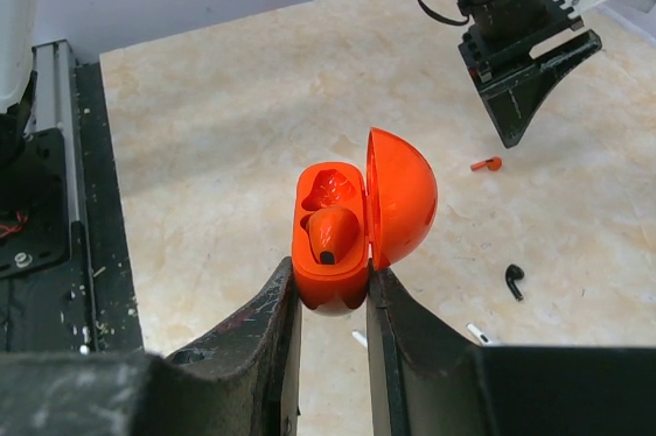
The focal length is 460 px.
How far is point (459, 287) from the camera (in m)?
0.401
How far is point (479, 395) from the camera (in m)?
0.043
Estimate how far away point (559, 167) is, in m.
0.486
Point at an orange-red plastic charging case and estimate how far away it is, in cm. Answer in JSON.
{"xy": [395, 213], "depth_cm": 11.0}
